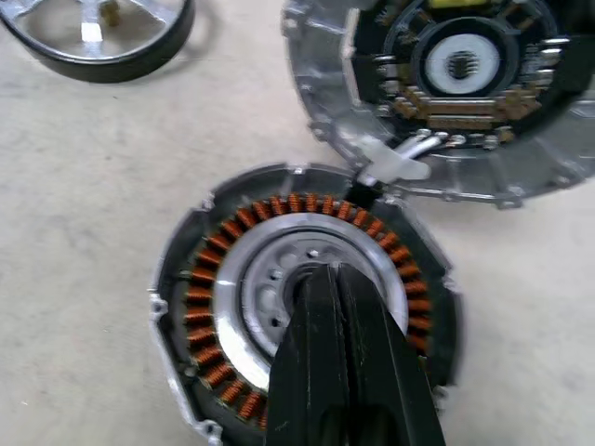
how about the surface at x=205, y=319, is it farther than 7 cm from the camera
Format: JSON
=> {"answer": true}
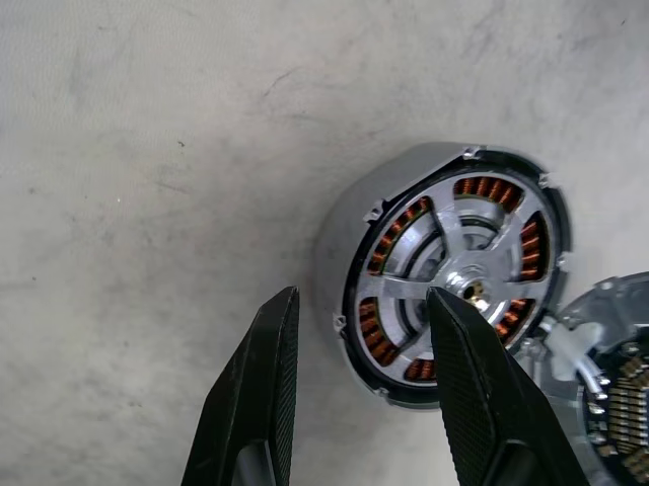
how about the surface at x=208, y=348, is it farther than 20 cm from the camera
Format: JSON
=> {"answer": false}
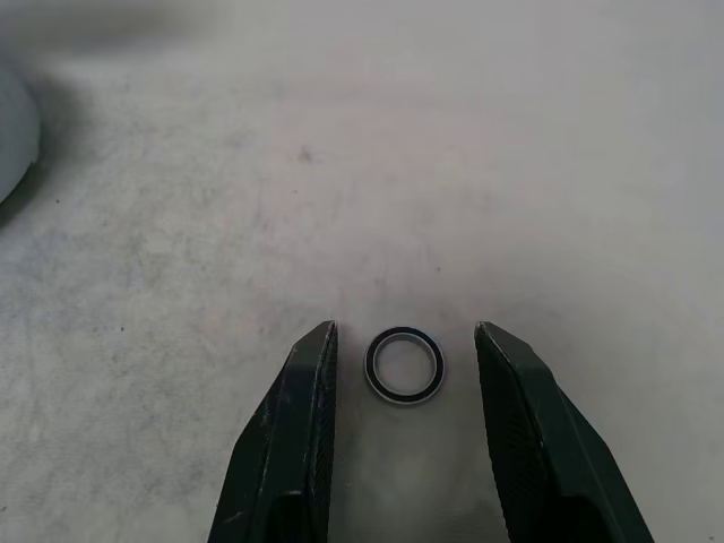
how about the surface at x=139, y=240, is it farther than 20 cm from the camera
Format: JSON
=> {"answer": false}
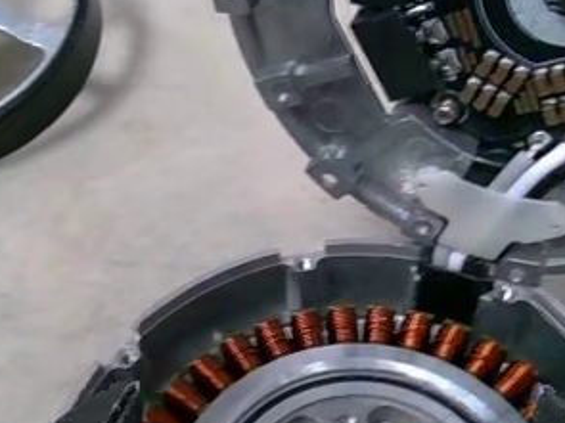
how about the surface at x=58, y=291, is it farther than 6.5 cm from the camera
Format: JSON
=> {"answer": true}
